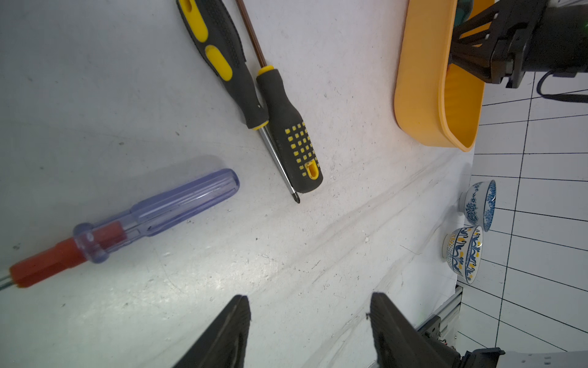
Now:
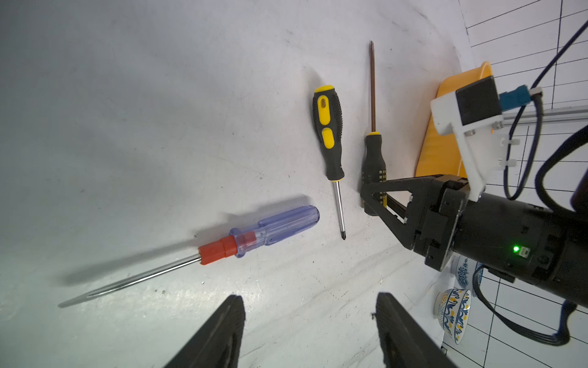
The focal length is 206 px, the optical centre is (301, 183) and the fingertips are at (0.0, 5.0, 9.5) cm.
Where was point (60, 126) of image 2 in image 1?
out of view
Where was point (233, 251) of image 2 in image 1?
[81, 258]
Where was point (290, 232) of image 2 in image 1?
[185, 213]
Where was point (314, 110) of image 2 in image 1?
[183, 20]
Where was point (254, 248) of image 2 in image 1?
[125, 245]
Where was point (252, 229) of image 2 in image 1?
[115, 219]
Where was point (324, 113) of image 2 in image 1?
[194, 20]
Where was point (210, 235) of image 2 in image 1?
[42, 242]
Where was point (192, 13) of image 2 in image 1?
out of view
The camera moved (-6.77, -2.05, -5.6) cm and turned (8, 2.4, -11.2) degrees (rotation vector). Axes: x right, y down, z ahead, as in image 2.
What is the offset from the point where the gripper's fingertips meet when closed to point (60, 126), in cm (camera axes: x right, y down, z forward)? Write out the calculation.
Match in image 1: out of view, so can't triangulate
Depth by eye ~ 9.8 cm
Right of the camera ~ -11.5 cm
Down from the camera ~ -2.5 cm
From the fingertips = (right, down, depth) - fingertips = (-11.5, -2.5, 9.8) - (0.0, 5.0, 9.5) = (-11.5, -7.5, 0.3) cm
Between the fingers? no
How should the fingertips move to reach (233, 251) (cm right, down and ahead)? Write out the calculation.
Match in image 1: (81, 258)
Lens distortion: small
With the camera's turn undone = (81, 258) rotated by (-8, -2.4, 11.2) degrees = (35, 246)
Disparity in x = 35 - 233 = -198 px
Pixels from centre = 35 - 301 = -266 px
Depth = (focal length * move right - pixels from centre * move ahead) / disparity = (206 * (-6.77) - (-266) * (-5.6)) / (-198) = (-1394.62 - 1489.6) / (-198) = -2884.22 / (-198) = 14.6 cm
Right of the camera ~ -4.8 cm
Down from the camera ~ 4.5 cm
From the fingertips = (right, down, depth) - fingertips = (-4.8, 4.5, 14.6) - (0.0, 5.0, 9.5) = (-4.8, -0.5, 5.1) cm
Between the fingers? no
